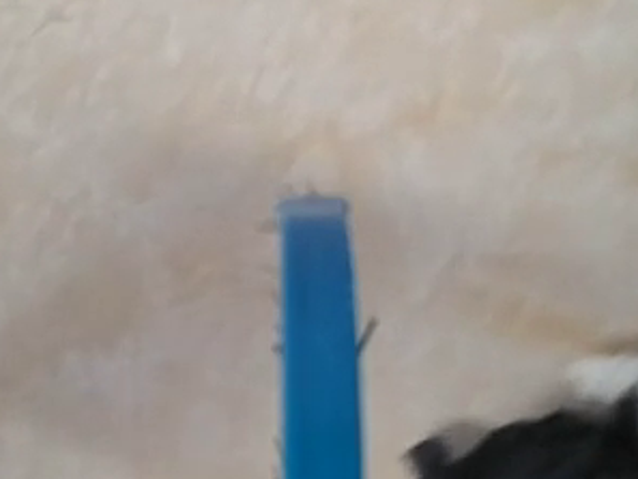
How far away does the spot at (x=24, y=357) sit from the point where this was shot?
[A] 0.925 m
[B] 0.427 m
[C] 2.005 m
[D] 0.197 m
B
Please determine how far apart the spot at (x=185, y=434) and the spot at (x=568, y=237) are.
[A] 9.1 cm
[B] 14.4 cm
B
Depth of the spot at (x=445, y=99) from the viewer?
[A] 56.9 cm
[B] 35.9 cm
B
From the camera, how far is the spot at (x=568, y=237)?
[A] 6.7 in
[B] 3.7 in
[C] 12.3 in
C
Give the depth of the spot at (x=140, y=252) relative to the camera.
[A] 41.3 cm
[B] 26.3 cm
A
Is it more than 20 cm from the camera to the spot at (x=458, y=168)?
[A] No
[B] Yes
B
